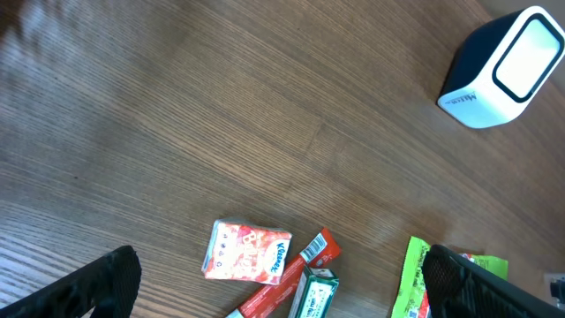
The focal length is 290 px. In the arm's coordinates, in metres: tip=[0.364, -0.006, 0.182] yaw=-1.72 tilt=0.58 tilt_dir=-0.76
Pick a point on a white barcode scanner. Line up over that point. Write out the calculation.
White barcode scanner: at (508, 56)
Spot straight below the gripper: (209, 195)
Offset right in the picture ≈ 0.319 m
Offset up in the picture ≈ 0.157 m
Picture right, in the arm's axes = (cos(yaw), sin(yaw)) = (cos(-1.72), sin(-1.72)) = (-0.149, -0.989)
Picture up, in the arm's axes = (-sin(yaw), cos(yaw)) = (0.989, -0.149)
Move = offset right × picture right + offset up × picture up = 0.319 × (-0.149, -0.989) + 0.157 × (0.989, -0.149) = (0.108, -0.339) m
Target = tip + move = (0.364, -0.006) + (0.108, -0.339) = (0.472, -0.345) m
Distance to move = √(0.108² + (-0.339)²) = 0.356 m
Lined up before the move (within 0.02 m)? 0.356 ≥ 0.02, so no
